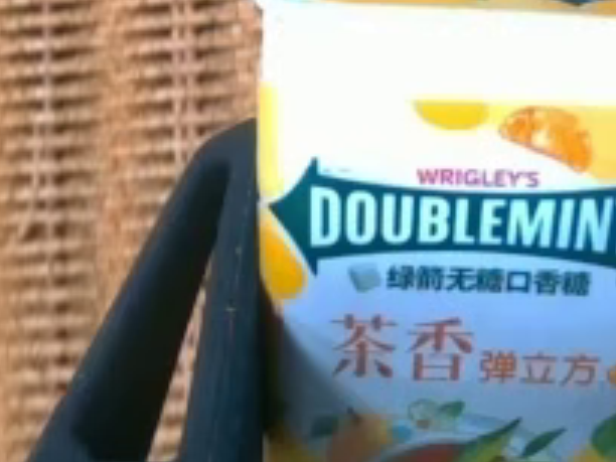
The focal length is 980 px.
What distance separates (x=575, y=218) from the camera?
0.103 m

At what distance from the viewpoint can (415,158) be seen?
10.1 centimetres

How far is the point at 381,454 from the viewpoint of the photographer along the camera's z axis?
0.388 ft

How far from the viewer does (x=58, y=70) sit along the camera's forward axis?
20.9 cm

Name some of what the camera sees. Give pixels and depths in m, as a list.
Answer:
- mint box (481, 294): 0.107 m

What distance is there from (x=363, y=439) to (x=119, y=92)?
11.3 cm

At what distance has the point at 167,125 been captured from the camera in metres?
0.204

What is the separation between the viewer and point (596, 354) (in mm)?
110

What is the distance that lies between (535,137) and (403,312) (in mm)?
25

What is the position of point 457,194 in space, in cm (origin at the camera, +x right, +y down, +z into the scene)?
(1.6, -0.4, 10.2)

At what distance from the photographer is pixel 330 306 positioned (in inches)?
4.33

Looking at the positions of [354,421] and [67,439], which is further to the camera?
[354,421]

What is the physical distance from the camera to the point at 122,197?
8.04 inches

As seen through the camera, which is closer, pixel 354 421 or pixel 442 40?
pixel 442 40

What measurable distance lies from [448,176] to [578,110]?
15 mm

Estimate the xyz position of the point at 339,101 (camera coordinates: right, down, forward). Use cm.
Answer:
(0.3, -1.3, 9.9)
